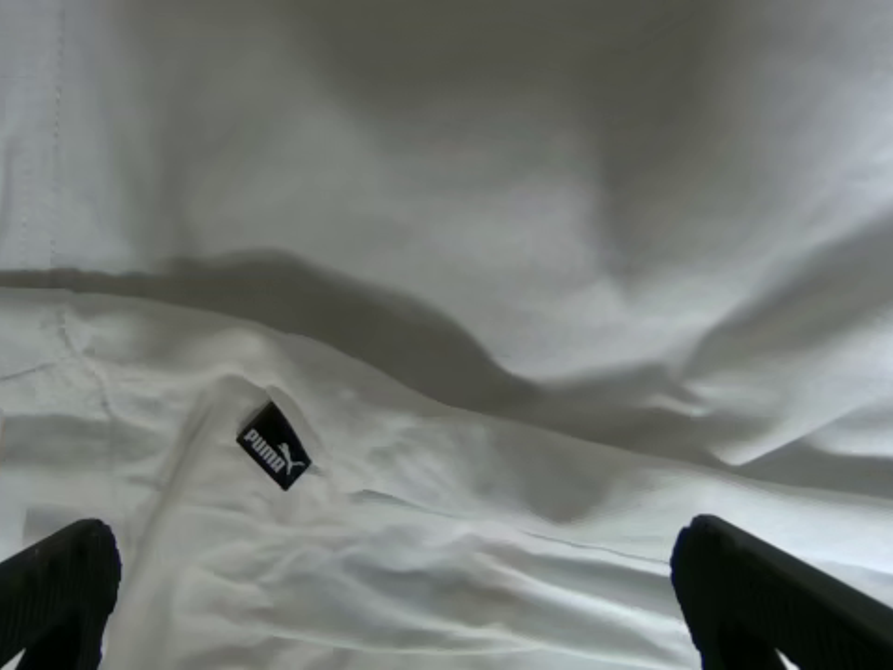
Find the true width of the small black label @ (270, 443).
1.2 centimetres
